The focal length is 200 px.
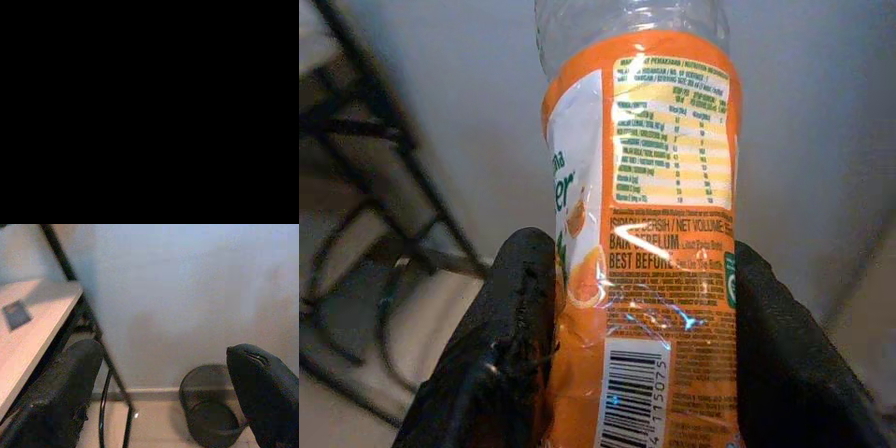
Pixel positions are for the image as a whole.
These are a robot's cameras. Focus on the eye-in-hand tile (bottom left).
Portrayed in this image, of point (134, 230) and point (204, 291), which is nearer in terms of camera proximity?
point (134, 230)

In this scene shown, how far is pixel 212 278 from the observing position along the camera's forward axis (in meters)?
0.53

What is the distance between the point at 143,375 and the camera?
2.830 ft

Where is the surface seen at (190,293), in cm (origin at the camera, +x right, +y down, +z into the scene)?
(11.6, -12.2, 57.0)

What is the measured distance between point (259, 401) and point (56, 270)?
1.892ft

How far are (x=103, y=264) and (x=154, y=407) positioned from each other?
2.223ft

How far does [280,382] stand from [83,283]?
0.57 m

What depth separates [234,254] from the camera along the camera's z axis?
48.1cm

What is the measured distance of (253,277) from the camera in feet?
1.70

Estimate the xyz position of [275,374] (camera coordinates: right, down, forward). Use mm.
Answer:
(43, 13, 68)

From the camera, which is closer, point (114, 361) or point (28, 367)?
point (28, 367)

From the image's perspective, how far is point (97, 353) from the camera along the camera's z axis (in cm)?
9.4

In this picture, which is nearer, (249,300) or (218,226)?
(218,226)

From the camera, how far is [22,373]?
1.026ft

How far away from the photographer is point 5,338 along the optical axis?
1.247 feet

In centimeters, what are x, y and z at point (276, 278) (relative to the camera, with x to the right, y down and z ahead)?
(32.9, -15.0, 51.5)

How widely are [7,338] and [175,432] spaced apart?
734 mm

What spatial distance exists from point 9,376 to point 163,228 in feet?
1.39

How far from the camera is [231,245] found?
467 mm

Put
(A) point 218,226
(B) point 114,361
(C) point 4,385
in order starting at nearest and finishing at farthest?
1. (C) point 4,385
2. (A) point 218,226
3. (B) point 114,361

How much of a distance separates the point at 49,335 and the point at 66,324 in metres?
0.10

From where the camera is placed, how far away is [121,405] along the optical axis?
3.076ft

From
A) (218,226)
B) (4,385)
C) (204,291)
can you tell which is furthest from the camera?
(204,291)
